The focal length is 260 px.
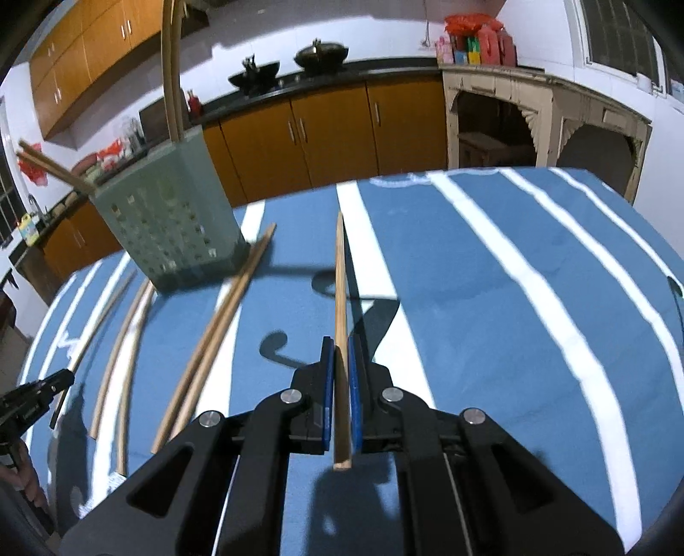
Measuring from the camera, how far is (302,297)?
0.714 feet

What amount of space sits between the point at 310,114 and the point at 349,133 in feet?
0.738

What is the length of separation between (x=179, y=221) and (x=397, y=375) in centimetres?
22.1

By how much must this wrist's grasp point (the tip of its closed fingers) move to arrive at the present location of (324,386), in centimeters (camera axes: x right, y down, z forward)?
(-0.7, -0.1, -4.9)

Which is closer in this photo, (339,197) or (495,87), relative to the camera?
(339,197)

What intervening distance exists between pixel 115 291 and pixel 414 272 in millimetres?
409

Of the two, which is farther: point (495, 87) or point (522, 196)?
point (495, 87)

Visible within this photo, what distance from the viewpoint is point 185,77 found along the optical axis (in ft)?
3.954

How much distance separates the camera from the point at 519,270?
19.5cm

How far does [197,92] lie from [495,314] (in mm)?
2086

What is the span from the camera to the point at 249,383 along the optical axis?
0.545 ft

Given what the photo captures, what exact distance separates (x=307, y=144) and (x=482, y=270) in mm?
1264

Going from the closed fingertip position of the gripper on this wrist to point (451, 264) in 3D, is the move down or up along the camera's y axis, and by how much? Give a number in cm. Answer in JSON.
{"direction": "up", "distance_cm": 4.8}

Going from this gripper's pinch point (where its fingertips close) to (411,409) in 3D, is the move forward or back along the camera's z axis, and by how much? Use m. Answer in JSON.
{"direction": "back", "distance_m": 0.062}

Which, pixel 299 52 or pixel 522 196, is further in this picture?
pixel 299 52

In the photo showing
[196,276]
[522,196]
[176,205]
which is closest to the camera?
[176,205]

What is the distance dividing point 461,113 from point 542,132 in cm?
69.8

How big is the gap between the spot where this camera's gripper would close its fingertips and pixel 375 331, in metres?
0.058

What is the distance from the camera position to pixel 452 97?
0.975m

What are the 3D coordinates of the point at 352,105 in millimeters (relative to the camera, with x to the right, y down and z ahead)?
(53, -847, 1105)

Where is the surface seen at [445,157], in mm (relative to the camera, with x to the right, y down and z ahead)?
(601, -692, 1327)

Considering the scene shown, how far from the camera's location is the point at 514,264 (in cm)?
20.2

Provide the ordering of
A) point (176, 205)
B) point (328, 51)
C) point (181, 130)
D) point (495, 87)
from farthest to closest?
point (328, 51)
point (495, 87)
point (176, 205)
point (181, 130)

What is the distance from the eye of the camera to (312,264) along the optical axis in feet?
0.813

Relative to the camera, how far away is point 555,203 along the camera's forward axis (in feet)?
0.858

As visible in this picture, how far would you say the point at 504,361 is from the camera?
143 millimetres

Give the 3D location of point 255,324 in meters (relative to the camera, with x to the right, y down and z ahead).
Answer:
(-0.070, 0.038, 0.205)
